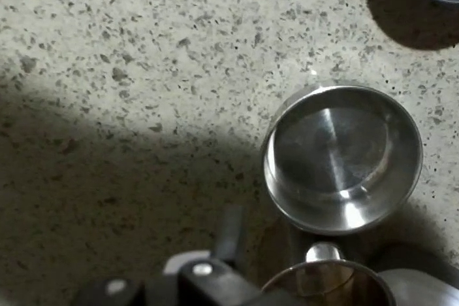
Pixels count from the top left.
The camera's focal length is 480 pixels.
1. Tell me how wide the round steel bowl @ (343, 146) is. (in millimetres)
That'd be about 112 millimetres.
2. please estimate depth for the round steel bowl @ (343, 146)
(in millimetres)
Maybe 359 millimetres.
